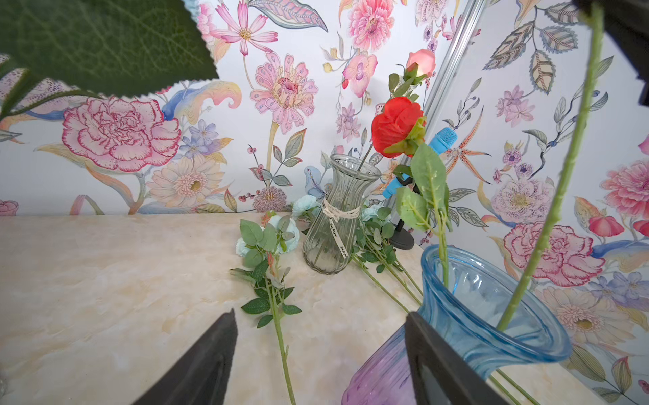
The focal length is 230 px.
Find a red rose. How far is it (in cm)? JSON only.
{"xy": [402, 118], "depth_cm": 27.4}
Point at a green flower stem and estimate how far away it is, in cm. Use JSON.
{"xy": [390, 296], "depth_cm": 45.5}
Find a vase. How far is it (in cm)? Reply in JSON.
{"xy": [463, 309], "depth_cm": 14.7}
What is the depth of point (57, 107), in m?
0.339
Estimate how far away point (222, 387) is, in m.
0.083
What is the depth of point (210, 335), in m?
0.079
